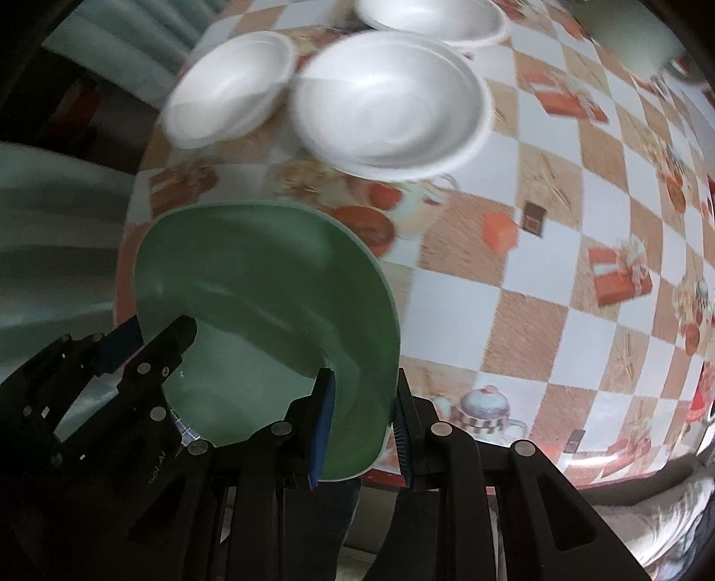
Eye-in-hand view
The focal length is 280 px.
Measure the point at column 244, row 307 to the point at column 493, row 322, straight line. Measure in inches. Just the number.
6.6
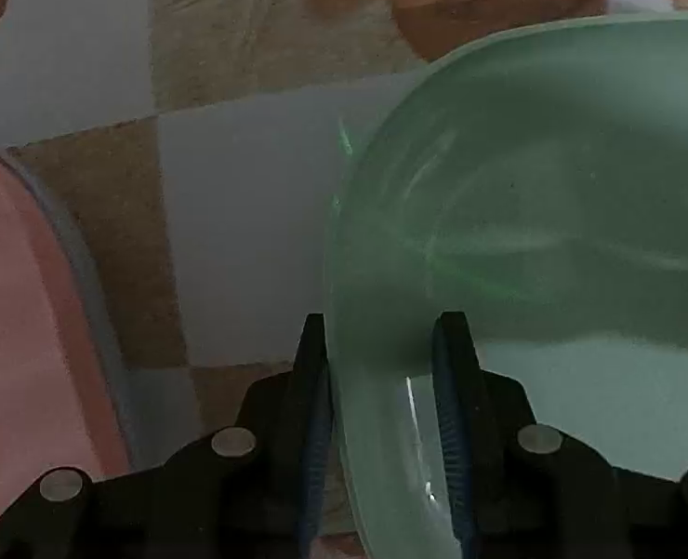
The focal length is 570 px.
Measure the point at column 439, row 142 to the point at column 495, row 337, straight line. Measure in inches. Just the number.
1.8
